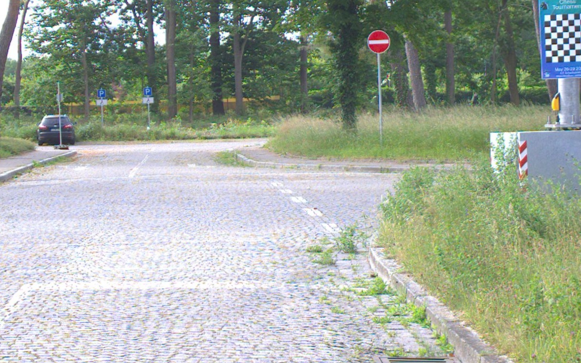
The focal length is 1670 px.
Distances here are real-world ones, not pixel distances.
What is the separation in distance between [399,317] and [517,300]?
54.3 inches

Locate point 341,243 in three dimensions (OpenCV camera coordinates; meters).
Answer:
(0.55, 0.66, 18.04)

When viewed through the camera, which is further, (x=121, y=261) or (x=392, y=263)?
(x=121, y=261)

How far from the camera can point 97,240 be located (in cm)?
1872

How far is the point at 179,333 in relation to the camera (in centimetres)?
1107

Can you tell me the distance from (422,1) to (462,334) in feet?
118

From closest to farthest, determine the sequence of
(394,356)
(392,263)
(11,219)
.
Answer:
(394,356), (392,263), (11,219)

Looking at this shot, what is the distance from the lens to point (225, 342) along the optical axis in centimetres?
1072

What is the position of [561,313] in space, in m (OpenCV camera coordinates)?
(1.59, 0.76, 9.85)

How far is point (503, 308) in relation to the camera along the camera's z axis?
11202 mm

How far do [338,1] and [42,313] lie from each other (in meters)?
36.7

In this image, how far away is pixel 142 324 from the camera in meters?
11.6

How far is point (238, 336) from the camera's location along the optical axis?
1102cm

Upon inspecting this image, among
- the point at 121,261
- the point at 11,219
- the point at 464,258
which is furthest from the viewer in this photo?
the point at 11,219

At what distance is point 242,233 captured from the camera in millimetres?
19370

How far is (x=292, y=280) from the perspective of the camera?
14.7 meters

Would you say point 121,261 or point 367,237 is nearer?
point 121,261

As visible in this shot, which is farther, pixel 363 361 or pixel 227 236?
pixel 227 236

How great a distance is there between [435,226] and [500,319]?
14.9 ft

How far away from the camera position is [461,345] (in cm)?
1097

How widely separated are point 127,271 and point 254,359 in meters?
5.35

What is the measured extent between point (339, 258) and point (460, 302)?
424 centimetres

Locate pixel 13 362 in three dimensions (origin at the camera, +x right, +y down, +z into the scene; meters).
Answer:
(-1.64, 1.06, 9.81)
